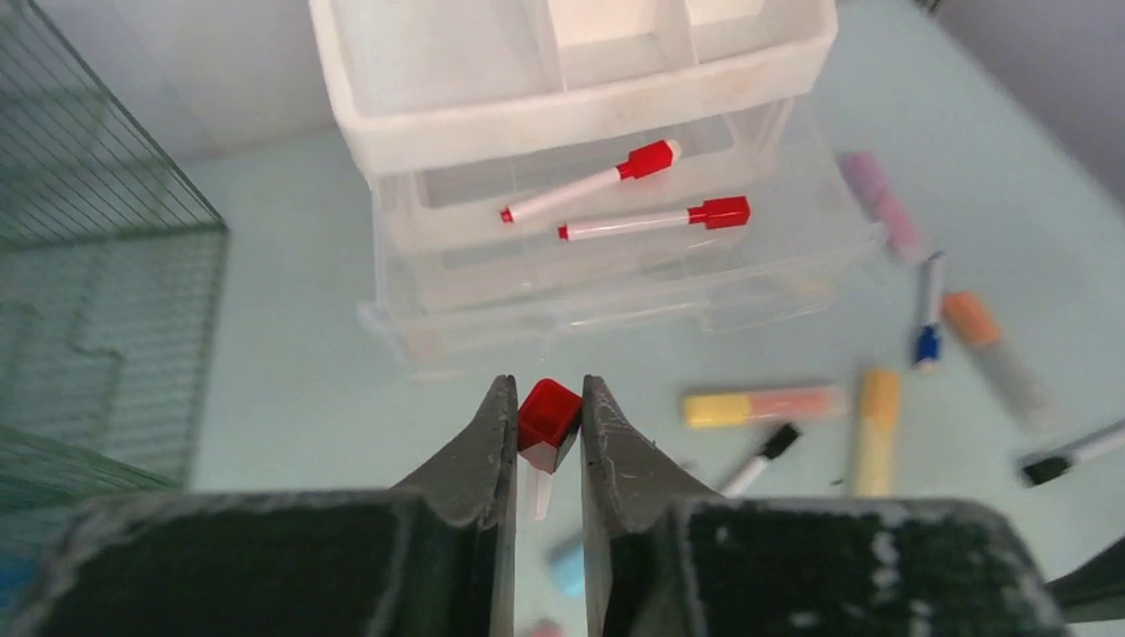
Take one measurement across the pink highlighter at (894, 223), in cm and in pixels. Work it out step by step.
Real size ≈ 11.8 cm
Endpoints: (852, 153), (919, 265)
Size in pixels = √((919 - 852)² + (265 - 153)²) = 131 px
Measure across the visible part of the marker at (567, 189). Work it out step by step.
Real size ≈ 11.0 cm
Endpoints: (501, 213), (679, 149)
Size in pixels = √((679 - 501)² + (213 - 149)²) = 189 px
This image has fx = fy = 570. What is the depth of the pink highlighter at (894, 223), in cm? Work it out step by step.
Distance from the camera = focal length · real size / size in pixels = 570 · 11.8 / 131 = 51.3 cm
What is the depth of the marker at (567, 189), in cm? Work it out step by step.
Distance from the camera = focal length · real size / size in pixels = 570 · 11.0 / 189 = 33.2 cm
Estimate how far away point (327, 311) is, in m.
0.455
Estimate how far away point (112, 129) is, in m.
0.431
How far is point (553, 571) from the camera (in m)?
0.359
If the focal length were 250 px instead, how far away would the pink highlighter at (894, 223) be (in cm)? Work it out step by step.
Distance from the camera = focal length · real size / size in pixels = 250 · 11.8 / 131 = 22.5 cm
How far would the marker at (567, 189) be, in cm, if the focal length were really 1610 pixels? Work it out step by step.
Distance from the camera = focal length · real size / size in pixels = 1610 · 11.0 / 189 = 93.7 cm
